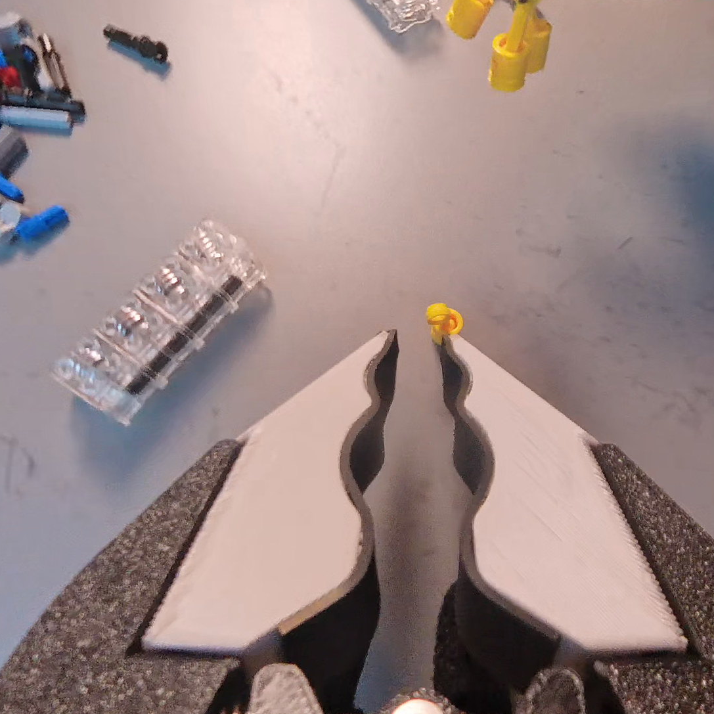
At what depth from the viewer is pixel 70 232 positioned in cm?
19.7

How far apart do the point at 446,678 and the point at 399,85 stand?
21.2 cm

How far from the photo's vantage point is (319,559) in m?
0.07

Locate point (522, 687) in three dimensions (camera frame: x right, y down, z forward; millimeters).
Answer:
(23, 46, 68)

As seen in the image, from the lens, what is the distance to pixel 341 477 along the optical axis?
8.8cm

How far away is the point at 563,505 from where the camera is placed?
3.09 inches

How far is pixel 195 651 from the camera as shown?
0.210ft

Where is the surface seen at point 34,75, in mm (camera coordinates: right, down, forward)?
(-111, -98, 215)

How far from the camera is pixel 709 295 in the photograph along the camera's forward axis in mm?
182

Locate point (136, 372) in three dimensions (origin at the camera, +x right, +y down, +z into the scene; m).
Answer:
(-0.062, 0.006, 0.164)

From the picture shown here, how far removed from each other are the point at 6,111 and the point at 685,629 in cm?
24.9

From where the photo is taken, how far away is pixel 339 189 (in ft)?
0.66

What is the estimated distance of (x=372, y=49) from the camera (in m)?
0.22

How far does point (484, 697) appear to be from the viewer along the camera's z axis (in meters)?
0.14

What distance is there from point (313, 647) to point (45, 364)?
5.90 inches
